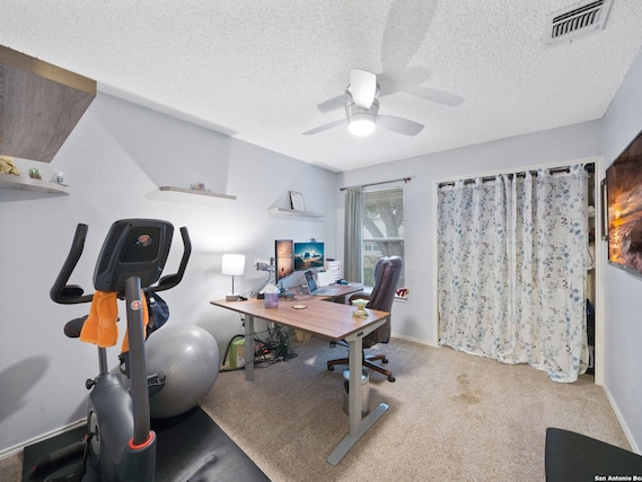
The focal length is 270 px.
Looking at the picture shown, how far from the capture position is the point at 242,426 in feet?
6.45

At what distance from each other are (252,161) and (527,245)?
3.19 metres

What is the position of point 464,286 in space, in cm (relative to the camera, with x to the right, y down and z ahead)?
(176, 55, 318)

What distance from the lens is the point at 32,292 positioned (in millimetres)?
1871

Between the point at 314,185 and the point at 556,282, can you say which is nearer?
the point at 556,282

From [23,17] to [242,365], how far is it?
2915 millimetres

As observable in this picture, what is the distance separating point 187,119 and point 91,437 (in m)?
2.49

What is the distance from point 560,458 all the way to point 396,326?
8.98ft

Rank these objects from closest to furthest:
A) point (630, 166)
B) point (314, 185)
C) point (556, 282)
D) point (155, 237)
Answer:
point (155, 237)
point (630, 166)
point (556, 282)
point (314, 185)

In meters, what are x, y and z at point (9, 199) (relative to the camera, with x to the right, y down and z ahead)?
(-2.00, -0.27, 1.79)

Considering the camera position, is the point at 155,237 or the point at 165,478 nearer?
the point at 155,237

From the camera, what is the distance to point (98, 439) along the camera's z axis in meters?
1.44

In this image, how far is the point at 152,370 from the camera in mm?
1898

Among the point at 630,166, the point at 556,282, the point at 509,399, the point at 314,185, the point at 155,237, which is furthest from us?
the point at 314,185

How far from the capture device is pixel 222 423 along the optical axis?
78.6 inches

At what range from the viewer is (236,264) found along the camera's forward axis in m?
2.71

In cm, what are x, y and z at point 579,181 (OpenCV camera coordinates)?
(251, -58, 247)

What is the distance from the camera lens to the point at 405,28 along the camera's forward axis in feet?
4.61

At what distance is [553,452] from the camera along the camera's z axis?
103 cm

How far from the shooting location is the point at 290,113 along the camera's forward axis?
240 centimetres

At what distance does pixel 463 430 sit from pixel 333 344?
1745 mm

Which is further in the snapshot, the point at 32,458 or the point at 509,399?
the point at 509,399

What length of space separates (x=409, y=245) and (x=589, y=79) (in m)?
2.27
